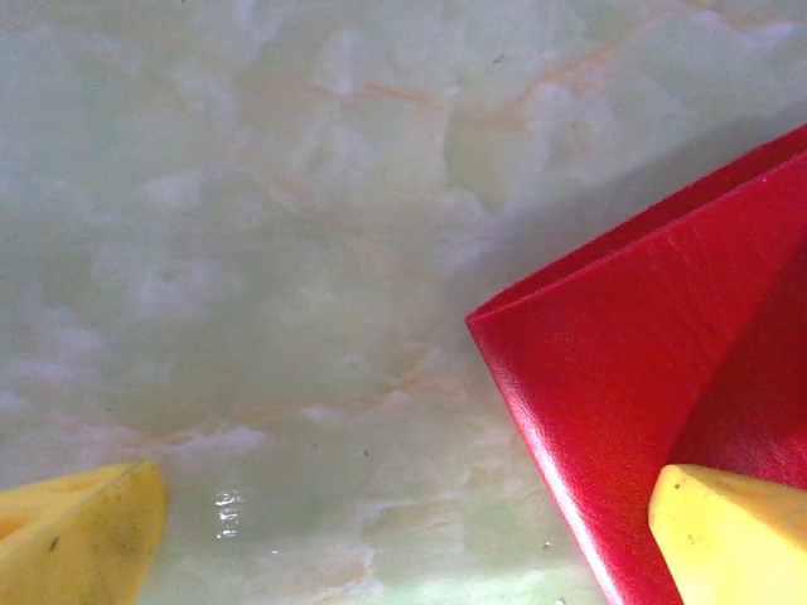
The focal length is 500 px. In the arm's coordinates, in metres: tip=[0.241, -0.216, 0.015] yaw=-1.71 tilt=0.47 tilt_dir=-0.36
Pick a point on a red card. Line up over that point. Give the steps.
Red card: pixel (648, 352)
Going straight down, the gripper lands at: (406, 448)
Error right in the image: about 0.041 m
Error up in the image: about 0.022 m
Image right, in the arm's axes = (cos(yaw), sin(yaw)) = (cos(-1.71), sin(-1.71)) = (-0.139, -0.990)
Image up, in the arm's axes = (-sin(yaw), cos(yaw)) = (0.990, -0.139)
Move = error right * image right + error up * image up = 0.041 * (-0.139, -0.990) + 0.022 * (0.990, -0.139) = (0.016, -0.044) m
New position = tip + move = (0.241, -0.216) + (0.016, -0.044) = (0.257, -0.260) m
Distance to move = sqrt(0.016^2 + (-0.044)^2) = 0.047 m
Lined up before moving (within 0.02 m)? 0.047 >= 0.02, so no
